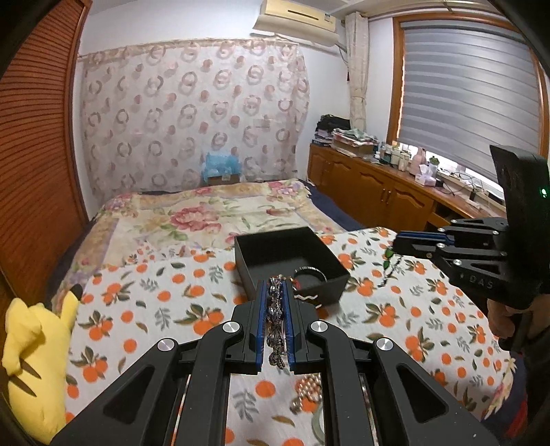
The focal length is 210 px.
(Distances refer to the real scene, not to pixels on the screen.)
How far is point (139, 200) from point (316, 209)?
43.45 inches

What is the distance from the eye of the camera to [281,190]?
1435 millimetres

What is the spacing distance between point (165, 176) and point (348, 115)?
2.097 meters

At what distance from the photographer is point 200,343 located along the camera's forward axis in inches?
2.48

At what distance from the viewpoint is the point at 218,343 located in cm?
6.4

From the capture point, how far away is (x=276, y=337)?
96 millimetres

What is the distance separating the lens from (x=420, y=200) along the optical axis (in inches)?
44.78

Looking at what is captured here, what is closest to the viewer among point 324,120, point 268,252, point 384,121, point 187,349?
point 187,349

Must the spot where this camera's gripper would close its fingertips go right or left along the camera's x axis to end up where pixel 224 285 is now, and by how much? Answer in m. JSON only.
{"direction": "left", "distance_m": 0.076}

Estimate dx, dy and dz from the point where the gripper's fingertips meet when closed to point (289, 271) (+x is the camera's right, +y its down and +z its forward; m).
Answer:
(0.025, 0.028, 0.214)

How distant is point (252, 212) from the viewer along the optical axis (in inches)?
45.06

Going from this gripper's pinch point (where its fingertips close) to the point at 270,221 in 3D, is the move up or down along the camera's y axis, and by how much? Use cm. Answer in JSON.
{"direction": "up", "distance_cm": 9.5}

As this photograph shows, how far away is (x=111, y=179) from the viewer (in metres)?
1.563

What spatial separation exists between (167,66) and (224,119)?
0.807 meters

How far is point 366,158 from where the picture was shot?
157.5 centimetres

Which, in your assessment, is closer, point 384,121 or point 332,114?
point 384,121

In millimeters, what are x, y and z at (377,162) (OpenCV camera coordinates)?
(866, -598, 1562)

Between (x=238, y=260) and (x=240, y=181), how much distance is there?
1.868 m

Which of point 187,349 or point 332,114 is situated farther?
point 332,114

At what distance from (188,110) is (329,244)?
1871 mm

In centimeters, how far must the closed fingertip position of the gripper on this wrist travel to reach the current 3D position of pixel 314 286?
12.7

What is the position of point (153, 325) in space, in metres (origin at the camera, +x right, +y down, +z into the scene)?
(-0.160, 0.122, 0.227)

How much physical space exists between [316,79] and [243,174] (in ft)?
4.374

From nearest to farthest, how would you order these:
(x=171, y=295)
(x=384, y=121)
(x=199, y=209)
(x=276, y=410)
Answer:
(x=276, y=410) → (x=171, y=295) → (x=199, y=209) → (x=384, y=121)

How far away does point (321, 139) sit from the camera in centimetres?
209.3

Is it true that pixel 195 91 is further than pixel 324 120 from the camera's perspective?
No

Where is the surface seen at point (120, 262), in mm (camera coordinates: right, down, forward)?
(-597, 112, 654)
